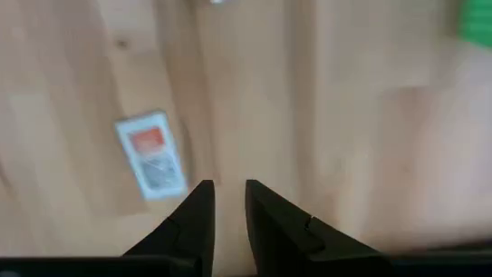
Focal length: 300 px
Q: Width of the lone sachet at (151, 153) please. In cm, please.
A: Around 3 centimetres across.
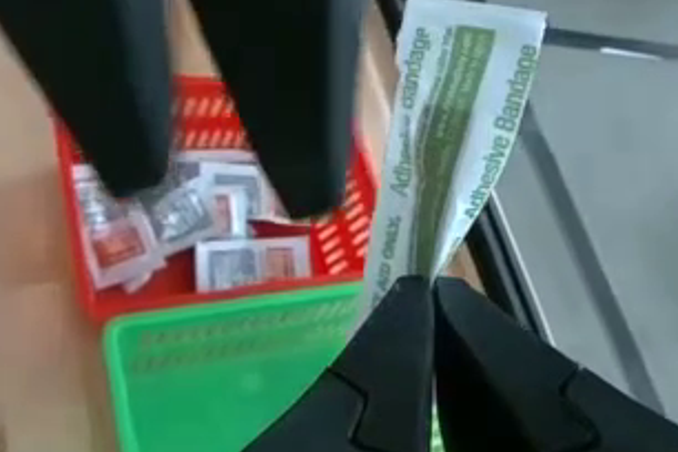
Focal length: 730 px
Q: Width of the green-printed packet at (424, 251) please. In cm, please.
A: Around 2 centimetres across.
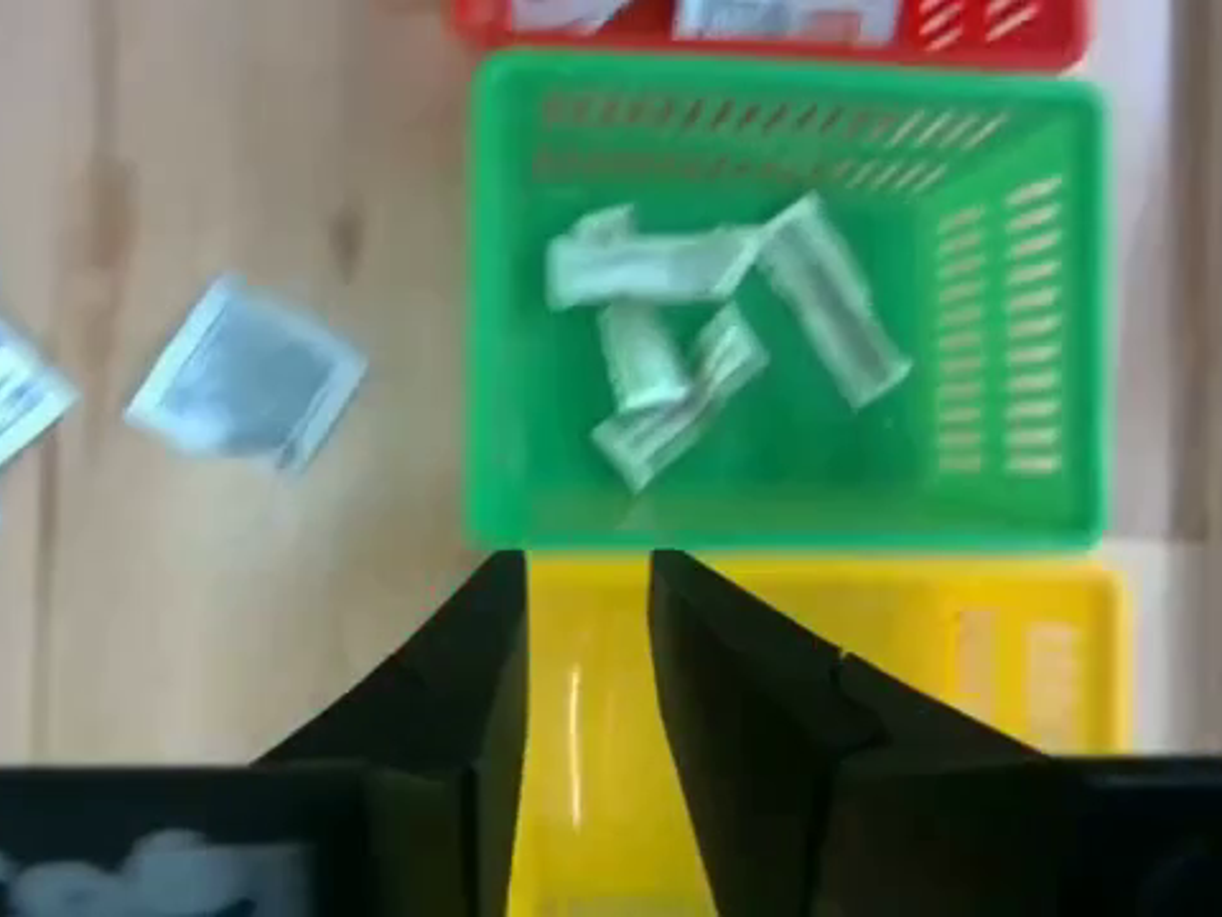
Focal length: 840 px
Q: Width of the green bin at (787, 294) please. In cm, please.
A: Around 15 centimetres across.
